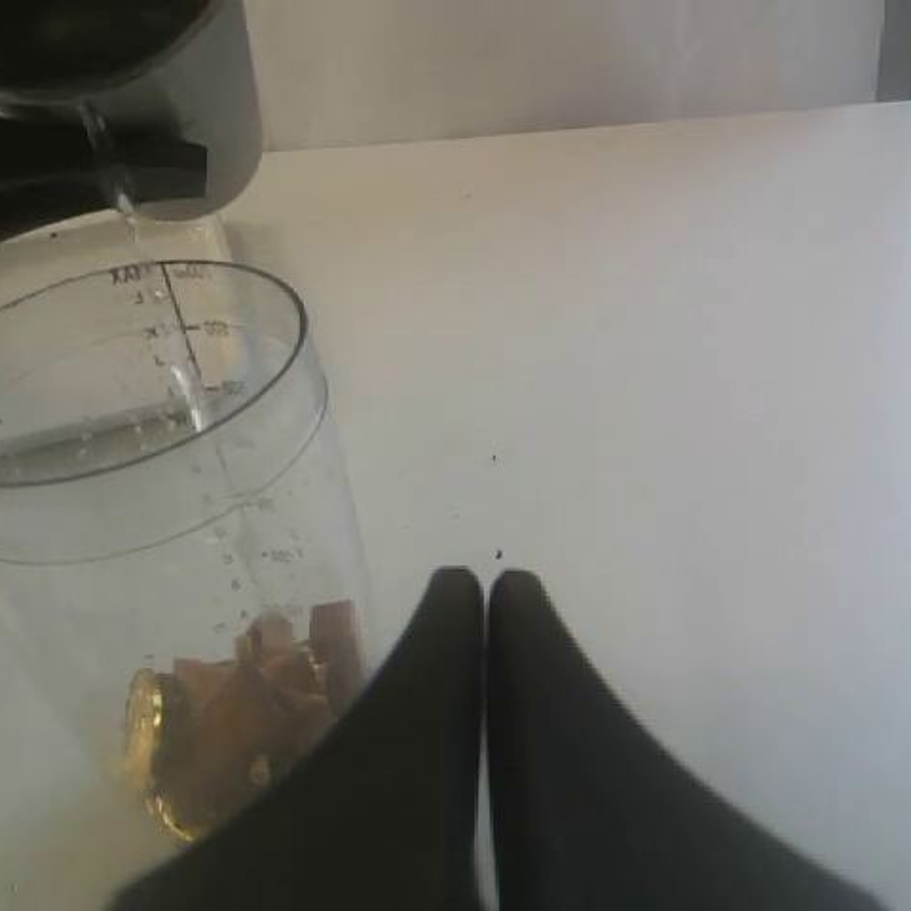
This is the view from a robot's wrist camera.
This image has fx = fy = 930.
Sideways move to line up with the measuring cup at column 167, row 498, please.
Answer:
Left 6.6 centimetres
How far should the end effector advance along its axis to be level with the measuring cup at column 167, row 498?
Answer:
8.3 centimetres
